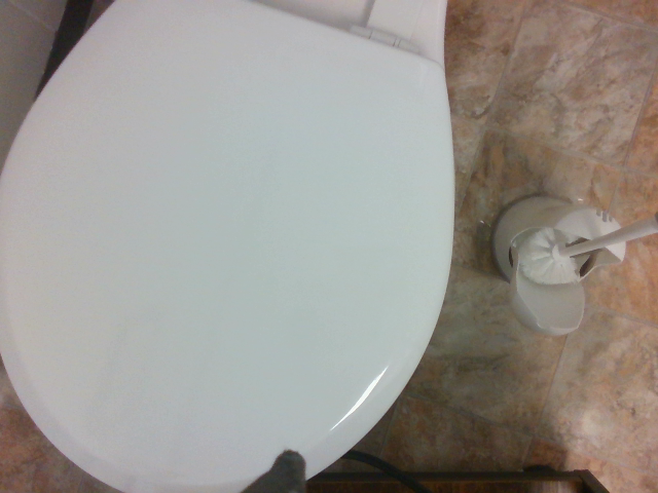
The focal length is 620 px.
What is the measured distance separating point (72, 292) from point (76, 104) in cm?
13.7

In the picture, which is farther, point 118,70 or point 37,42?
point 37,42

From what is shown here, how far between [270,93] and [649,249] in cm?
63.8

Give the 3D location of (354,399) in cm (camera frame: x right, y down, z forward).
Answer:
(1.8, 10.7, 43.9)

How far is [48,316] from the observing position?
45.2cm

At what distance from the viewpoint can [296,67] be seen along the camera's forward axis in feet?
1.50

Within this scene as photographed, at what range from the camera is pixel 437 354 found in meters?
0.86

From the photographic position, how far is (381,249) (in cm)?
44.4

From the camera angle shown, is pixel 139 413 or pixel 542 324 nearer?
pixel 139 413

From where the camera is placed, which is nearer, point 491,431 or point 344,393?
point 344,393

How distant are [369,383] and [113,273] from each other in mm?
199

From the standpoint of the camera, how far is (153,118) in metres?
0.45

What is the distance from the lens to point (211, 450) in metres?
0.44

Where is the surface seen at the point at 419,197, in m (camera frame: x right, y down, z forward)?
(0.066, -0.036, 0.447)

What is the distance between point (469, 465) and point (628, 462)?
0.21 m

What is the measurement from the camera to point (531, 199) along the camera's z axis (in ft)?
2.73

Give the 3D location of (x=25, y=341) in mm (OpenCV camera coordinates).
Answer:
(-221, 68, 458)

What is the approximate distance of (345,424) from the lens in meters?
0.44

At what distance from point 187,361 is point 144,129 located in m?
0.17

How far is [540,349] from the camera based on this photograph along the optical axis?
858 mm

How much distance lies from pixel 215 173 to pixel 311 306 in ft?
0.39
